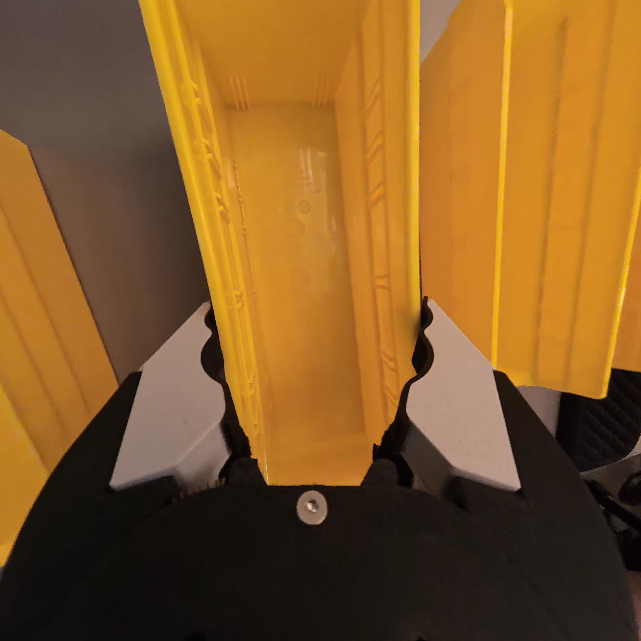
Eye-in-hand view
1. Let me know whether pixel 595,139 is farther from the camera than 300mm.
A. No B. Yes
A.
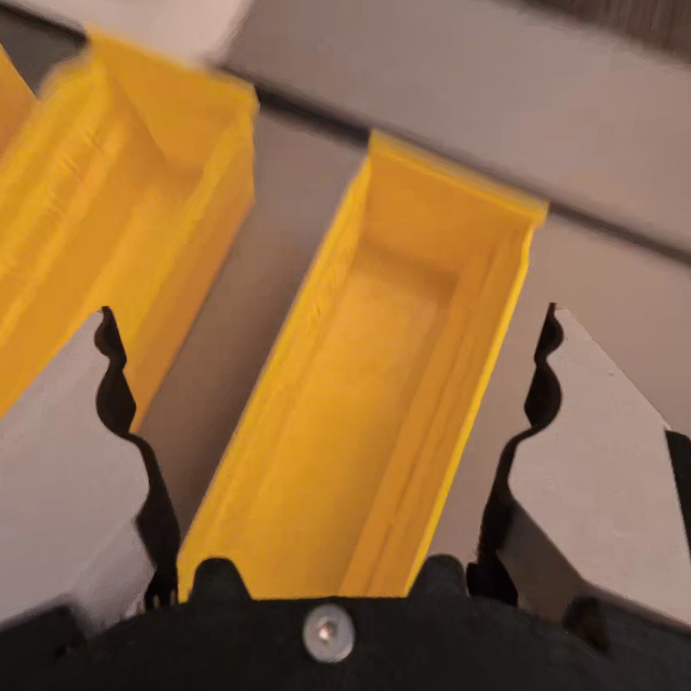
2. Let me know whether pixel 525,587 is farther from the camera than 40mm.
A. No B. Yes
B.
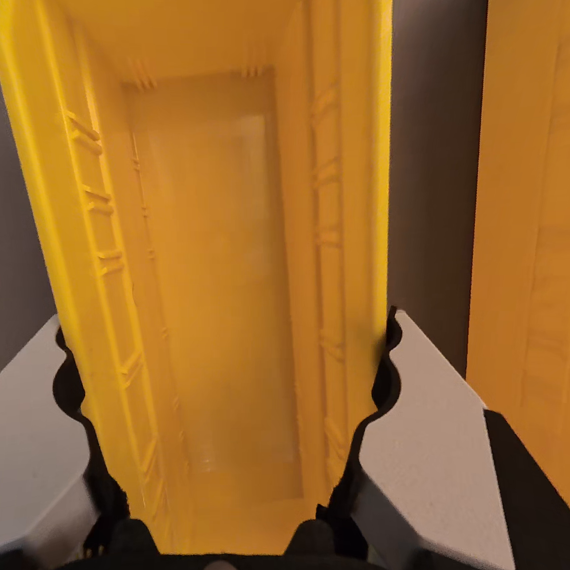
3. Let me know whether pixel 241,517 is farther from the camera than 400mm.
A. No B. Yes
A.
